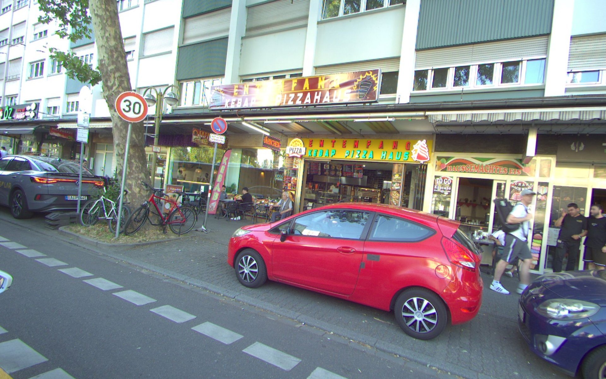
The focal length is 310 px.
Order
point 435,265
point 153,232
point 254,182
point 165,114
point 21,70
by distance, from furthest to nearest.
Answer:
point 21,70
point 254,182
point 165,114
point 153,232
point 435,265

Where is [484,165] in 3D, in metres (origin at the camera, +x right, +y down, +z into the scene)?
(4.84, -0.86, 8.39)

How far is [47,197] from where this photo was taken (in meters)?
7.74

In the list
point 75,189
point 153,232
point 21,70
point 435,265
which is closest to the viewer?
point 435,265

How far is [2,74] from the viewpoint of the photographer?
86.0 feet

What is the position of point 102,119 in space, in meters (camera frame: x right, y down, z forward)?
(-8.86, -3.32, 13.69)

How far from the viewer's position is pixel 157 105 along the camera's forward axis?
10163 millimetres

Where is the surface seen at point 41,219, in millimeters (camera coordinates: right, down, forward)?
(-6945, 544, 8240)

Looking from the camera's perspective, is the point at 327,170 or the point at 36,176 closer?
the point at 36,176

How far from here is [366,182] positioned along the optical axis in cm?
1521

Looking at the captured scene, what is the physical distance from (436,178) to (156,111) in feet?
29.4

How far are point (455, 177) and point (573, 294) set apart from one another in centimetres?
597

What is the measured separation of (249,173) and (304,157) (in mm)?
3501

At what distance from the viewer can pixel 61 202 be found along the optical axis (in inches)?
314

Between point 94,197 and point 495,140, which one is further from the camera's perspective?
point 495,140

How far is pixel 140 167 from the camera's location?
6.98 metres

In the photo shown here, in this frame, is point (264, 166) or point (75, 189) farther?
point (264, 166)

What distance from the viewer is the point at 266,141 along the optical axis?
34.1ft

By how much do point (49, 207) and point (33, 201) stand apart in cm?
36

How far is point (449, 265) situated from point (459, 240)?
33 centimetres

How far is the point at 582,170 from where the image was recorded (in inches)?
312

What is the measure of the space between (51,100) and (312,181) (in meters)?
19.3

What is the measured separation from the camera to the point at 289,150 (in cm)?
1137
